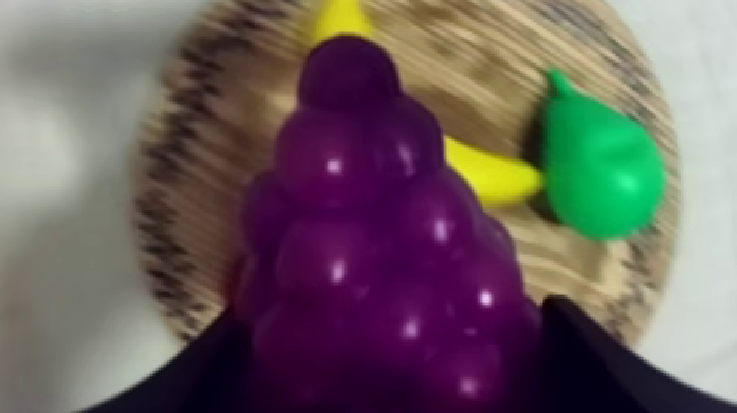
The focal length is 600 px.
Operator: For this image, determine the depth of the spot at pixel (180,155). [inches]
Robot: about 12.4 inches
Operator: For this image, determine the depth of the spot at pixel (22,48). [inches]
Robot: about 11.9 inches
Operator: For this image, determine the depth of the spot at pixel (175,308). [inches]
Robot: about 12.8 inches
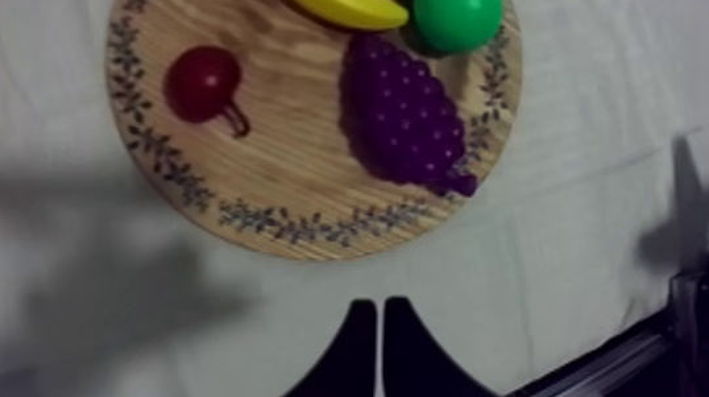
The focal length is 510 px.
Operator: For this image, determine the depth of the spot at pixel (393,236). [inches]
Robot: about 14.8 inches
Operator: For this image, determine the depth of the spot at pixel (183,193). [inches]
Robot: about 13.4 inches
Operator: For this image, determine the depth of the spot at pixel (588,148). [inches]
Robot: about 17.0 inches
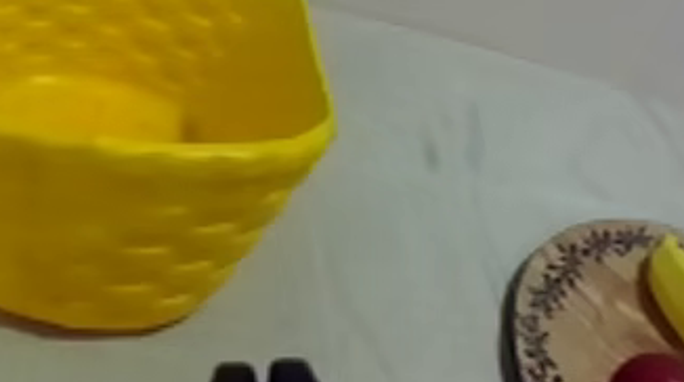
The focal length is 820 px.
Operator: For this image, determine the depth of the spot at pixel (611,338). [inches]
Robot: about 18.0 inches
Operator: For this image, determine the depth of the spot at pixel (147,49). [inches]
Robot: about 19.4 inches
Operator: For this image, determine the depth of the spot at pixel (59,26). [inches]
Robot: about 18.5 inches
